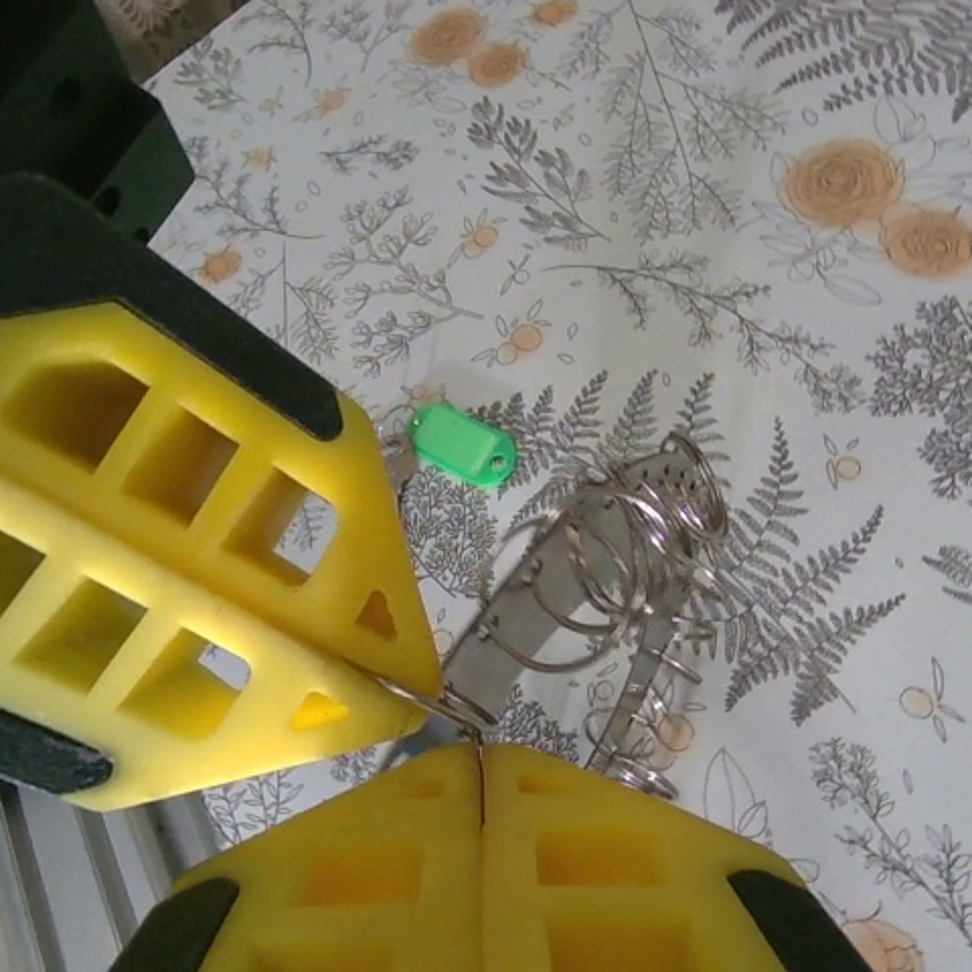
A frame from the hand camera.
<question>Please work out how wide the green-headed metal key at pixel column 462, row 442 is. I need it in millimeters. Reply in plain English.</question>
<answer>23 millimetres, roughly.</answer>
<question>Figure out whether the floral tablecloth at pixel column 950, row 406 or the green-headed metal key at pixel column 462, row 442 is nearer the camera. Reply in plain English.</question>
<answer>The floral tablecloth is in front.</answer>
